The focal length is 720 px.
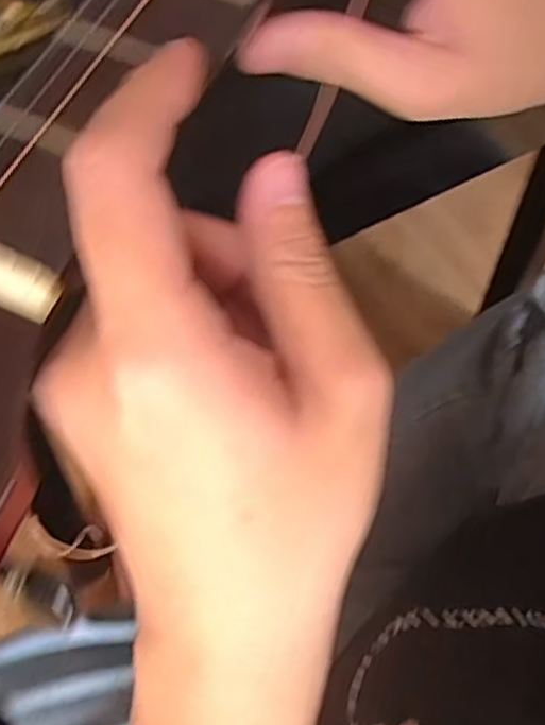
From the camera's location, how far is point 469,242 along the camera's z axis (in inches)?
35.21

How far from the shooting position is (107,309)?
0.156 metres

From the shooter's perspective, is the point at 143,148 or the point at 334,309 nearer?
the point at 143,148

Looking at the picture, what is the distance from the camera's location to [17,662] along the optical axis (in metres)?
0.477

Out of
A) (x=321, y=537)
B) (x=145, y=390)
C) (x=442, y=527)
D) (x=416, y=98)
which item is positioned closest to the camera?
(x=145, y=390)

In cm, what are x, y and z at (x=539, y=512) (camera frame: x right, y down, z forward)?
(17.9, 10.1, 48.4)

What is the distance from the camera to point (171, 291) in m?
0.156

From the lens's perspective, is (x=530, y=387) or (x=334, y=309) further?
(x=530, y=387)

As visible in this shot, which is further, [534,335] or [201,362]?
[534,335]

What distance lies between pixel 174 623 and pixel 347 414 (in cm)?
7.3

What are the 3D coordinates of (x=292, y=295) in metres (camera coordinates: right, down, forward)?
(0.005, -0.017, 0.185)

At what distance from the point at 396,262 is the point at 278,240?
2.404 ft

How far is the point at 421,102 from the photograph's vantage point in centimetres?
24.6

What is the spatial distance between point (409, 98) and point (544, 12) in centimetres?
4.6

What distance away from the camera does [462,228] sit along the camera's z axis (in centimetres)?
89.8

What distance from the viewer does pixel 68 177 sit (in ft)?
0.523

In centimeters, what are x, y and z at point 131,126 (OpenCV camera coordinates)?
(-3.2, -5.2, 16.2)

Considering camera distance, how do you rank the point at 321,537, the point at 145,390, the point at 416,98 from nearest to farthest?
1. the point at 145,390
2. the point at 321,537
3. the point at 416,98

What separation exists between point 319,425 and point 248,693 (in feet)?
0.240

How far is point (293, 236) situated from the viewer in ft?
0.621

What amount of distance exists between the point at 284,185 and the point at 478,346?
453 millimetres

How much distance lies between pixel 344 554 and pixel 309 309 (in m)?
0.064

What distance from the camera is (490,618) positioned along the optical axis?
1.234ft
